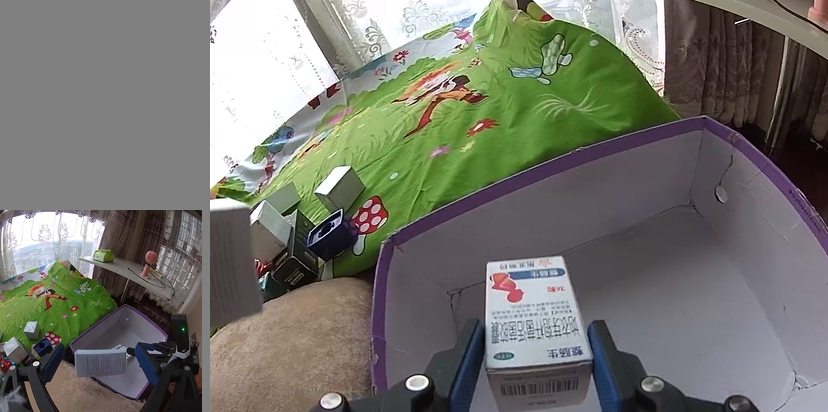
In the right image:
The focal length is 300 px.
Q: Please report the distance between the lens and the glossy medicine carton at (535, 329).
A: The glossy medicine carton at (535, 329) sits about 4.4 in away.
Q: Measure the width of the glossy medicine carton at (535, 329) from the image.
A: That'd be about 1.5 in.
